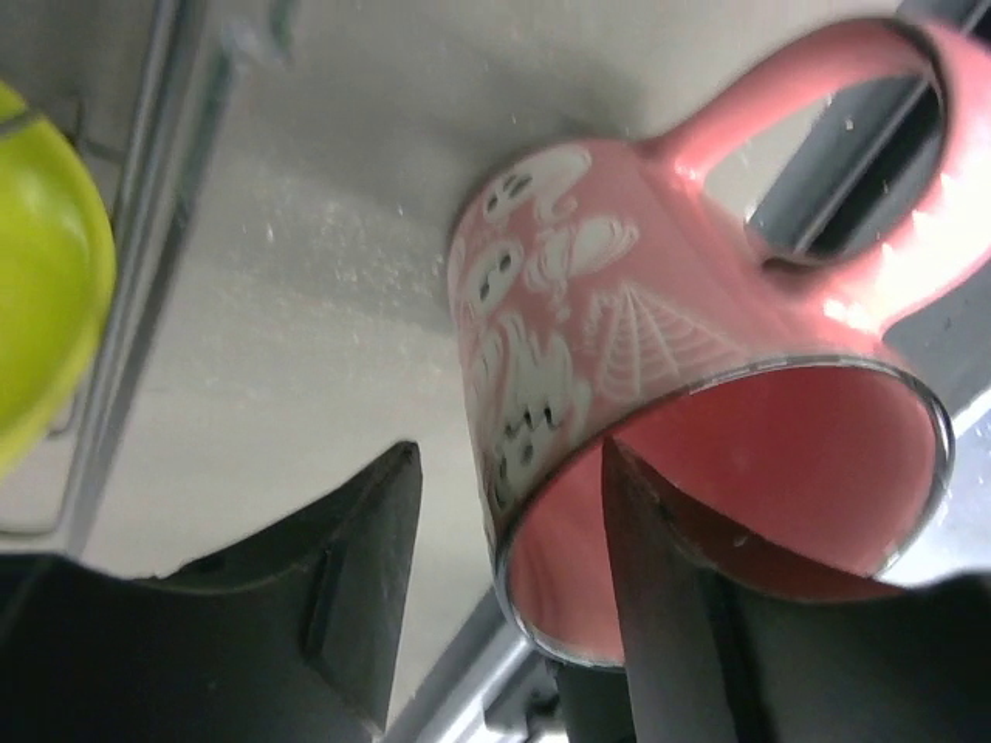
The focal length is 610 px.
how far do I still have to push forward to be even with the lime-green bowl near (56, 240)
Use cm.
1.4 cm
Quick one: is the lime-green bowl leftward of the tool tip?
Options: Yes | No
Yes
